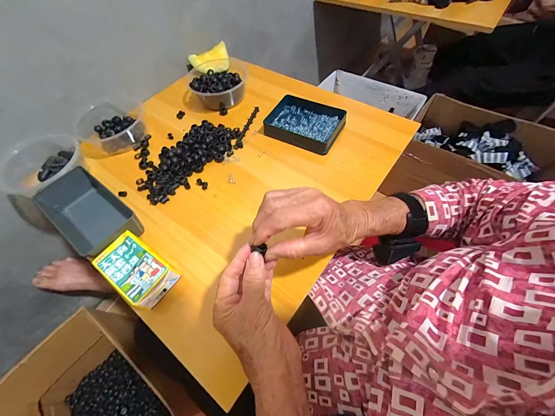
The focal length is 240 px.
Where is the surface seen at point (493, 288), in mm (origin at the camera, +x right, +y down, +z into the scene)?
(181, 67, 203)

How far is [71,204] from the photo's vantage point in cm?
46.0

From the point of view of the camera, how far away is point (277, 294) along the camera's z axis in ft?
1.150

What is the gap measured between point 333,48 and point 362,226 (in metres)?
1.540

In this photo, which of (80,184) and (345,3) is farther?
(345,3)

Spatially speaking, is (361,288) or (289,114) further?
(289,114)

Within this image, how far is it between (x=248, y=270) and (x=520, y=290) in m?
0.233

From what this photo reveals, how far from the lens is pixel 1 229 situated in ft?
1.746

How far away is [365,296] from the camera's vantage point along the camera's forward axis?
1.011ft

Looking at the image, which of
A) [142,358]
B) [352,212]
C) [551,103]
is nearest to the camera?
[352,212]

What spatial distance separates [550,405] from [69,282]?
35.74 inches

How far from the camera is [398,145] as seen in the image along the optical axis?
0.489 meters

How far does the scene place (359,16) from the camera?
118.8cm

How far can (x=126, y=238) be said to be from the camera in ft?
1.211

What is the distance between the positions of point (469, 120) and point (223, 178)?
946 mm

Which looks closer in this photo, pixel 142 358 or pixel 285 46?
pixel 142 358

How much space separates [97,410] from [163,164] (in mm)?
720

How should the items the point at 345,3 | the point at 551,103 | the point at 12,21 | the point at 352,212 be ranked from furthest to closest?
the point at 345,3, the point at 551,103, the point at 12,21, the point at 352,212

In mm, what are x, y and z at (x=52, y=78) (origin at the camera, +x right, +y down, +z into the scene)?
(-430, -247, 464)

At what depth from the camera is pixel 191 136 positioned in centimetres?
51.9

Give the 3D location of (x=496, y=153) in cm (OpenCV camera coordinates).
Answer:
(70.5, -17.6, 78.1)

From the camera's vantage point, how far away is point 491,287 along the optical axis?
8.03 inches

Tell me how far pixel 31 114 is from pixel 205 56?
40.2cm
